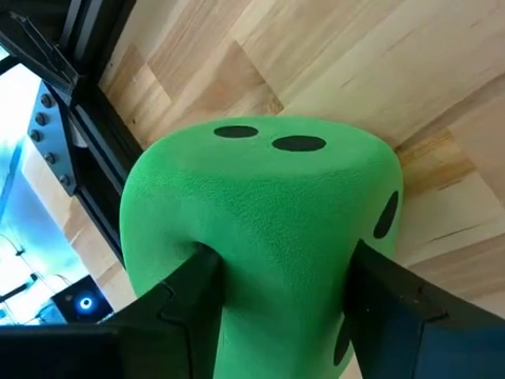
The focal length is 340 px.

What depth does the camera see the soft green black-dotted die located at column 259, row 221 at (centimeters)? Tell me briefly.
It's about 8.2 cm away.
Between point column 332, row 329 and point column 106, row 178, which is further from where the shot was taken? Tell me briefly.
Looks like point column 106, row 178.
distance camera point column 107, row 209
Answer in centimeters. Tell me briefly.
Roughly 24.5 cm from the viewpoint.
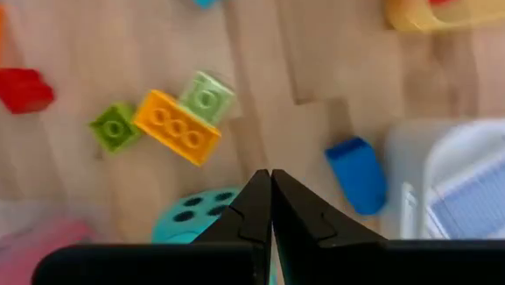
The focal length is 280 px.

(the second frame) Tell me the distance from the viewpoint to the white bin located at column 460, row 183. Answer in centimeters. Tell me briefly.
22.9 cm.
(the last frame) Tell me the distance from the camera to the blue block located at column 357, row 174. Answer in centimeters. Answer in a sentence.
The blue block located at column 357, row 174 sits about 21.4 cm away.
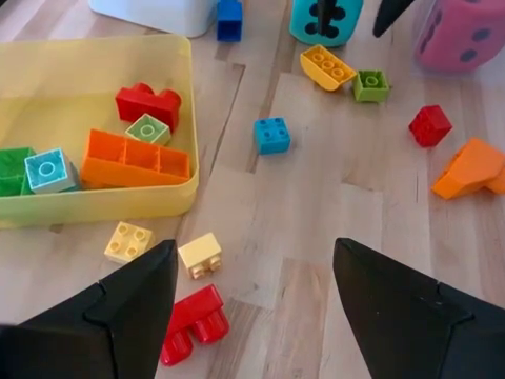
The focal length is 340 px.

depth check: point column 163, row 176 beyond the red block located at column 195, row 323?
Yes.
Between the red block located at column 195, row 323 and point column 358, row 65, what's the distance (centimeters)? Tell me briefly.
They're about 37.1 cm apart.
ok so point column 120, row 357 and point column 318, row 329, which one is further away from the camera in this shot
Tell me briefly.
Point column 318, row 329 is the more distant one.
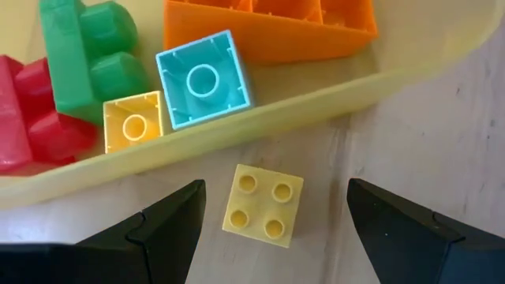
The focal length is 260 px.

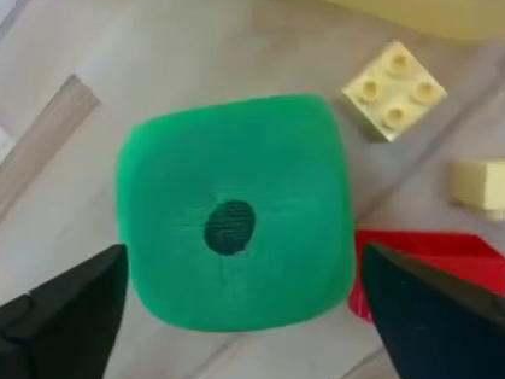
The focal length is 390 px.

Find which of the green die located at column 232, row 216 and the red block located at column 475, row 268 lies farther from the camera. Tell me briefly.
The red block is the farther one.
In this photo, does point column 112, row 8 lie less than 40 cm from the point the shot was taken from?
Yes.
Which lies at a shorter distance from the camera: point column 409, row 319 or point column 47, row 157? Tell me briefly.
point column 409, row 319
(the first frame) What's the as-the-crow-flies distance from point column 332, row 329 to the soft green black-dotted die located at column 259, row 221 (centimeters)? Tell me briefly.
I'd say 3.8 cm.
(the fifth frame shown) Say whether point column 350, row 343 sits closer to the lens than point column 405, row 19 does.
No.
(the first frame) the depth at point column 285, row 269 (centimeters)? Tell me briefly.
It's roughly 8.1 cm from the lens.
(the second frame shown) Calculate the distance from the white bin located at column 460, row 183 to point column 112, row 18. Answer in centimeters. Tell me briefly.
Roughly 31.2 cm in a straight line.
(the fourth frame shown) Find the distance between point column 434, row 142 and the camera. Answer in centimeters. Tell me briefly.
Depth: 12.7 cm.
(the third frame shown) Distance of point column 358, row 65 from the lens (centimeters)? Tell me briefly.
The depth is 45.0 cm.
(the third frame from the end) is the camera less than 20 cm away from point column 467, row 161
No.
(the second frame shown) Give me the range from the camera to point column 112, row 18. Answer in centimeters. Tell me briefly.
About 23.1 cm from the camera.
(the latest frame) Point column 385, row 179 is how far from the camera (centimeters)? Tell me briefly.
It's roughly 20.3 cm from the lens.
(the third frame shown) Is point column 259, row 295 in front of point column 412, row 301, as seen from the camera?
No.
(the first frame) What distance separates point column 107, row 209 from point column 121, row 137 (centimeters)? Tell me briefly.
I get 5.9 cm.
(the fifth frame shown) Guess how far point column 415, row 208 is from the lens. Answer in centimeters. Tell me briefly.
It's about 20.3 cm away.
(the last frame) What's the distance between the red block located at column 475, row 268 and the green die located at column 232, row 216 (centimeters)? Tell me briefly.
Best guess: 11.2 cm.
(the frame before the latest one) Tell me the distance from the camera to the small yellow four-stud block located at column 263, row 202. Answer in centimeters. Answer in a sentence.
The small yellow four-stud block located at column 263, row 202 sits about 11.6 cm away.
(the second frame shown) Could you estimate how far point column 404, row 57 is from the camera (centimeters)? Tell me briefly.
Maybe 22.7 cm.
